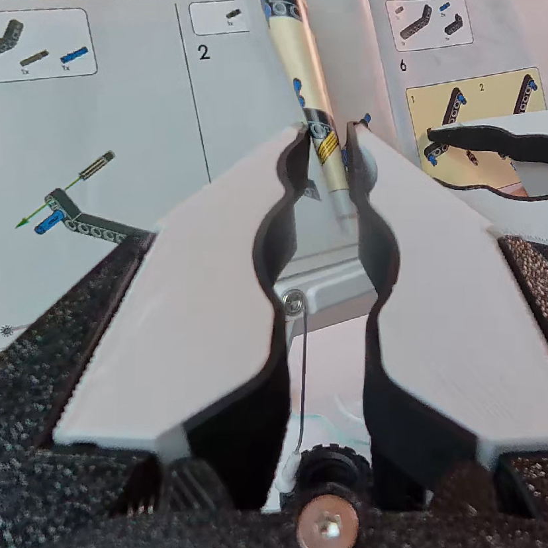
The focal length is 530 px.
Compute the depth of the spot at pixel x=196, y=128 in camera coordinates. Report lengths in centimetres. Tell me briefly.
Estimated at 21.6 centimetres.
In terms of distance to the camera, which is greater: the spot at pixel x=445, y=378 or the spot at pixel x=395, y=38? Answer in a sentence.
The spot at pixel x=395, y=38 sits farther back.
Which one is deeper in the image, the spot at pixel x=50, y=4 or the spot at pixel x=174, y=523? Answer in a sentence.
The farther one is the spot at pixel x=50, y=4.
Length of the straight line joining the spot at pixel x=395, y=38 and the spot at pixel x=196, y=128, in centimetres? Tell me briefly.
Close to 11.4 centimetres.
I need the actual distance from the spot at pixel x=44, y=91 to the spot at pixel x=50, y=4, not the on-screen one. Report lengths in centimetres. Tell me briefly.
Around 3.3 centimetres.
